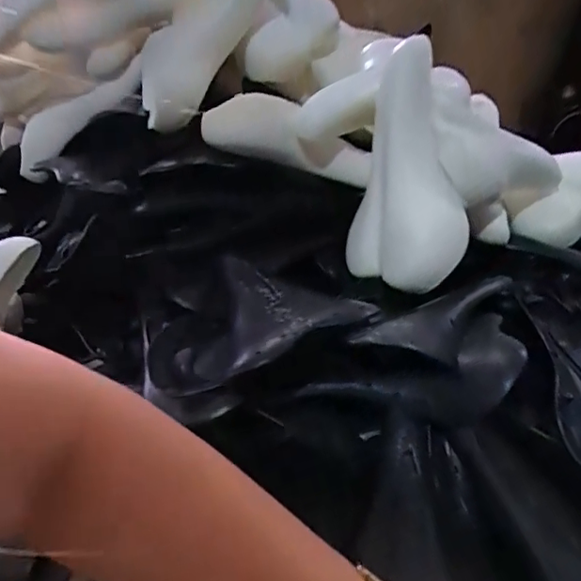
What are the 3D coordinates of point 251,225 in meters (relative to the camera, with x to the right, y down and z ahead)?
(-0.046, -0.077, 0.658)

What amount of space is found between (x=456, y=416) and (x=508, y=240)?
27.1 cm

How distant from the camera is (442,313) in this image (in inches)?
20.77

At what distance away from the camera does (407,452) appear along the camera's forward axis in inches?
18.78

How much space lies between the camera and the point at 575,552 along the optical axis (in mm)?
452

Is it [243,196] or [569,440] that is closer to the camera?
[569,440]

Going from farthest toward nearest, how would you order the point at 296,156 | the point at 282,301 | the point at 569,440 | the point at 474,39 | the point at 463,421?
the point at 474,39 → the point at 296,156 → the point at 282,301 → the point at 463,421 → the point at 569,440

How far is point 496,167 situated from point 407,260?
13.8cm

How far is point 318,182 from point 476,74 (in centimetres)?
91.3

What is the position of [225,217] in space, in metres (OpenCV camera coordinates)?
(-0.077, -0.086, 0.660)

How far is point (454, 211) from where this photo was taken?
56.4 centimetres

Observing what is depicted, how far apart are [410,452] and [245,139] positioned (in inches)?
15.06

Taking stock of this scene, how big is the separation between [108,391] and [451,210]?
1.341 feet

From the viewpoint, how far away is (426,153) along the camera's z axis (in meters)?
0.57

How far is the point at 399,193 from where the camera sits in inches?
22.83

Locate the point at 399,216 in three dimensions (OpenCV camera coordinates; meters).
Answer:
(0.113, -0.076, 0.581)

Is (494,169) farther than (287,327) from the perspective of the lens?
Yes

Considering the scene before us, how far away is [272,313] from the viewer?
0.50m

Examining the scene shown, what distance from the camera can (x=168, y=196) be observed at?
2.173 ft

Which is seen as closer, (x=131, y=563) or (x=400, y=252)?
(x=131, y=563)

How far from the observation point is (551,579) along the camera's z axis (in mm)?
456

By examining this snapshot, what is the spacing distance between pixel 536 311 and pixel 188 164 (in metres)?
0.42

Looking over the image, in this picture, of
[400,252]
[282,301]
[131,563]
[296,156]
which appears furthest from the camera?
[296,156]
